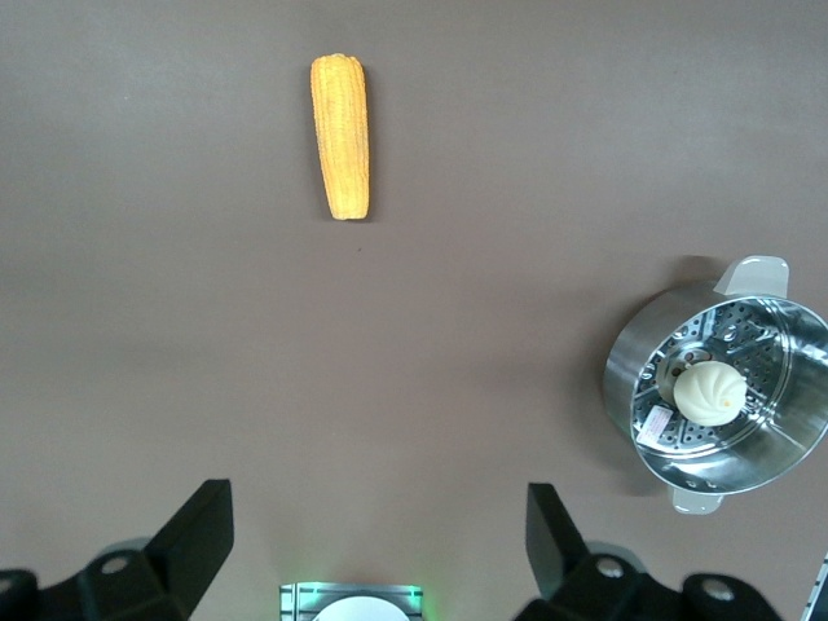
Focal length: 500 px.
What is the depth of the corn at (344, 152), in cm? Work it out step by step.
Real size ≈ 15.2 cm
Edges: (335, 54), (350, 218)
Apparent size = √((350 − 335)² + (218 − 54)²) = 165 px
Distance from the camera = focal length × real size ÷ apparent size = 500 × 15.2 ÷ 165 = 46.1 cm
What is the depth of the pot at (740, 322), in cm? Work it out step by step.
Real size ≈ 25.3 cm
Edges: (666, 291), (785, 471)
Apparent size = √((785 − 666)² + (471 − 291)²) = 216 px
Distance from the camera = focal length × real size ÷ apparent size = 500 × 25.3 ÷ 216 = 58.6 cm
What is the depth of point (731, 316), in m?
0.59
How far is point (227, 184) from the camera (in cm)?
52.8
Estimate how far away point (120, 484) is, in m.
0.63
